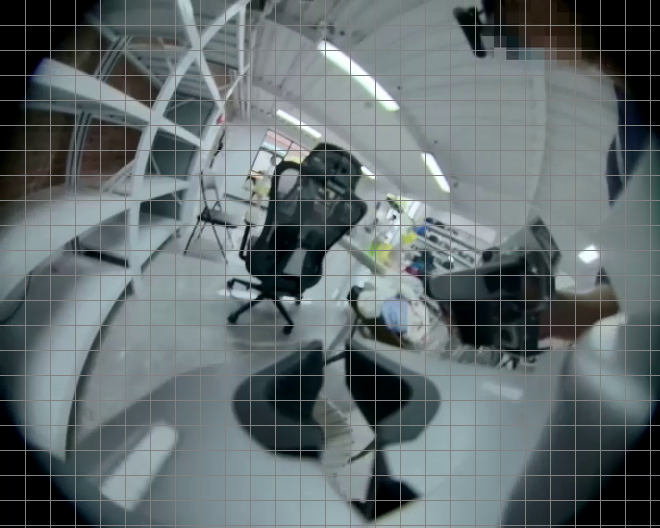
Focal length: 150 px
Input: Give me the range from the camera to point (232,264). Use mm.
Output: 1407
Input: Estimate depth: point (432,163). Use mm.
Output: 2050
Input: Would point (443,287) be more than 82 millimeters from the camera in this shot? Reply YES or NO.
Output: YES
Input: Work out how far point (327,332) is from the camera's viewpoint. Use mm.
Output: 1227
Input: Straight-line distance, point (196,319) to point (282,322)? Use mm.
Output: 581
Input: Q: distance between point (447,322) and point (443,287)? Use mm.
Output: 79
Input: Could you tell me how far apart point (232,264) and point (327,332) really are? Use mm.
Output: 1122
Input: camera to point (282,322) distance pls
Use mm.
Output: 1096
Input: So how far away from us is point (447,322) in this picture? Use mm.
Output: 167
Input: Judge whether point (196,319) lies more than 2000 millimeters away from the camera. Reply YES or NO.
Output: NO
